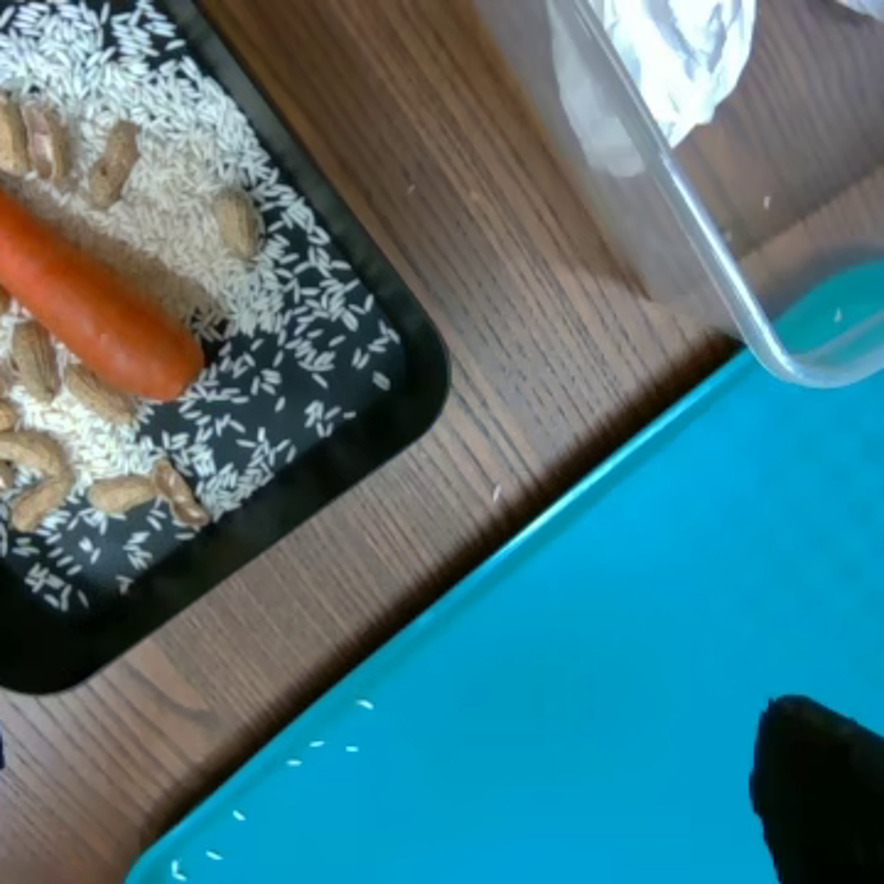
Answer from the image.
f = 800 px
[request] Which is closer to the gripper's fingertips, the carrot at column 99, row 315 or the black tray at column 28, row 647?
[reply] carrot
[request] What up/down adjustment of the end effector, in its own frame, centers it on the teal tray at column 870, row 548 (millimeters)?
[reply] down: 101
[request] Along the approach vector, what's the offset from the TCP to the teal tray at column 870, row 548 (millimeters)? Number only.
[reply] 190
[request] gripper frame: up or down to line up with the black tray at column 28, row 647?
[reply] down
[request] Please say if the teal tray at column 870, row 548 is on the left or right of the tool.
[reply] right
